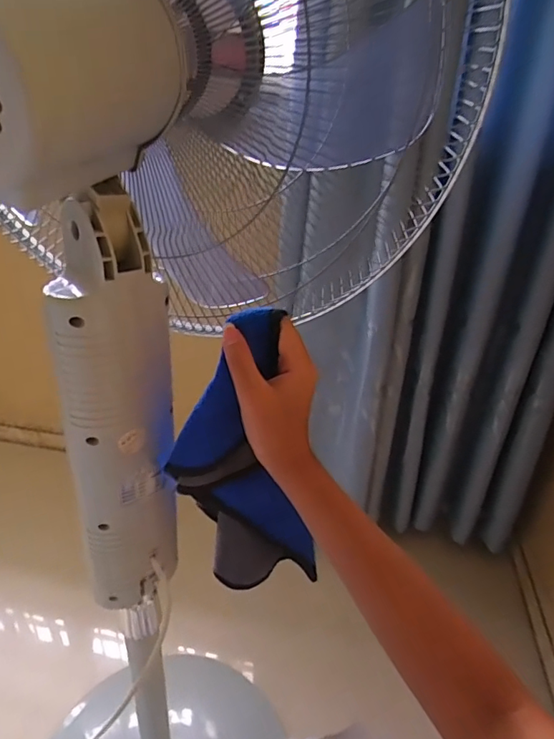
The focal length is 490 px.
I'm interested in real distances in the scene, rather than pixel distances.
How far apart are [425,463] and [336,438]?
0.246 metres

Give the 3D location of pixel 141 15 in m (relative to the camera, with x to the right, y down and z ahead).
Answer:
(-0.083, -0.216, 0.301)

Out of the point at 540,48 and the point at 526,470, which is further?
the point at 526,470

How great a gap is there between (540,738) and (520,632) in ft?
3.034

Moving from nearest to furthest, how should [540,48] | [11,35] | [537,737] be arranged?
1. [11,35]
2. [537,737]
3. [540,48]

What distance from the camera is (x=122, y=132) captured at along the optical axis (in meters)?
0.337

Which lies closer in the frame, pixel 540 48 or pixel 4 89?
pixel 4 89

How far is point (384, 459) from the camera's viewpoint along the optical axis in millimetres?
1099

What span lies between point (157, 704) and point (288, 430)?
1.731 feet

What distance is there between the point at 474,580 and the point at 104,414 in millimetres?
1060

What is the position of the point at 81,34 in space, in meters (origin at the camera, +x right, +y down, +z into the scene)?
(-0.113, -0.193, 0.285)

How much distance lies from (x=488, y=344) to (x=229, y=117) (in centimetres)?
76.8

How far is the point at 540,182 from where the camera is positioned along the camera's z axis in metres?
0.926

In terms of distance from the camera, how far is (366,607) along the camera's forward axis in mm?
359

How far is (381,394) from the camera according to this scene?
993mm

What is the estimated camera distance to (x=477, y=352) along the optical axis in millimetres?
1032

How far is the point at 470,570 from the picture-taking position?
1160 mm

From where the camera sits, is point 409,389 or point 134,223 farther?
point 409,389

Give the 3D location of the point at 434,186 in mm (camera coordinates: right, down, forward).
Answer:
(126, -146, 394)

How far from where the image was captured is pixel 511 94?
3.026 feet

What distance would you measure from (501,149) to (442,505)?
2.578 ft

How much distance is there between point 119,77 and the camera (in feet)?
1.031

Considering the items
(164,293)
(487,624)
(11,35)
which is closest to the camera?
(11,35)
